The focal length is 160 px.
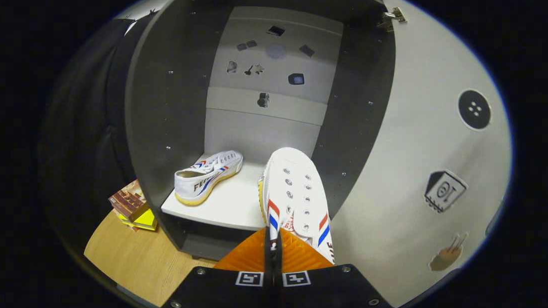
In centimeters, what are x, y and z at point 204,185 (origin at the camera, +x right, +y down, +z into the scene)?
(-13.1, 6.8, 28.6)

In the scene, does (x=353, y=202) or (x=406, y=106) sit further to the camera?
(x=353, y=202)

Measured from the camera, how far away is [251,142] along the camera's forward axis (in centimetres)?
49.9

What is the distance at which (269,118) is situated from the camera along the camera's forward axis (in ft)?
1.53

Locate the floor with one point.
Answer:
[139,259]

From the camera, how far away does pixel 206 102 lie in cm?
43.3

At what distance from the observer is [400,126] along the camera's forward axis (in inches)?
5.79

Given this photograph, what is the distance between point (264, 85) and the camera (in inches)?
16.80

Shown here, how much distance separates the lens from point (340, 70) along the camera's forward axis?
1.161 ft

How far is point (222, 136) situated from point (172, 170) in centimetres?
22.5

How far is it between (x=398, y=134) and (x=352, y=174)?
0.382 ft

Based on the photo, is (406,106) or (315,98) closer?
(406,106)

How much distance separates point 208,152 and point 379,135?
485mm

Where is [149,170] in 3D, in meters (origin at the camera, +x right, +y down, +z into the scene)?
(-0.206, 0.028, 0.213)

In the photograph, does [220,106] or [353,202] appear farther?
[220,106]

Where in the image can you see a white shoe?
(295, 195)

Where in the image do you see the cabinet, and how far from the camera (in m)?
(159, 99), 0.206 m

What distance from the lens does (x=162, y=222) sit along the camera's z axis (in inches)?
9.81

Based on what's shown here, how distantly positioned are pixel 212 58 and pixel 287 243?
0.50 m

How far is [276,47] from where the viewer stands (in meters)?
0.38
